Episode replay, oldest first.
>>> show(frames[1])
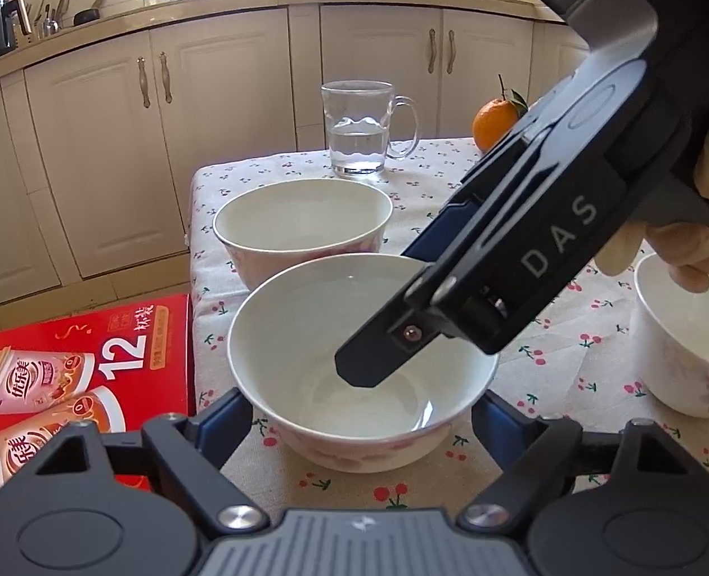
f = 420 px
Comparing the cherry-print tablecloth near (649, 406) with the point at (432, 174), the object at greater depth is the point at (432, 174).
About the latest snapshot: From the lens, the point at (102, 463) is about 0.069 m away.
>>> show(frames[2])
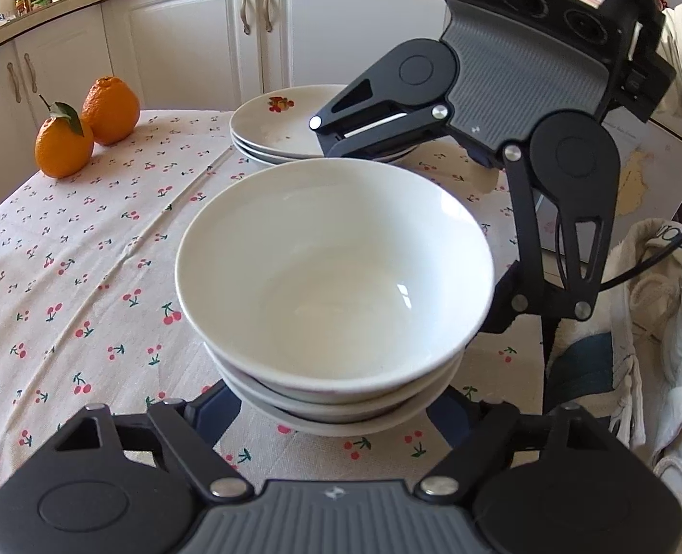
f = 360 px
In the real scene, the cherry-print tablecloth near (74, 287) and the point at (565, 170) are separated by 0.312 m, point to point.
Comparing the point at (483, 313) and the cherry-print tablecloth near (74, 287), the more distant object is the cherry-print tablecloth near (74, 287).
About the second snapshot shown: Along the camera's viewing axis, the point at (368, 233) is 0.159 m out.
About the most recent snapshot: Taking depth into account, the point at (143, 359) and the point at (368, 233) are 0.146 m apart.
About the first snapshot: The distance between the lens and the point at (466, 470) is 0.166 m.
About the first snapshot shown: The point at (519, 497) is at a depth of 0.062 m.
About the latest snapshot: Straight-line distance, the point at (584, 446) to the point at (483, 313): 0.050 m.
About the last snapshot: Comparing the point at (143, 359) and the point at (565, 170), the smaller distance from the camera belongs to the point at (565, 170).
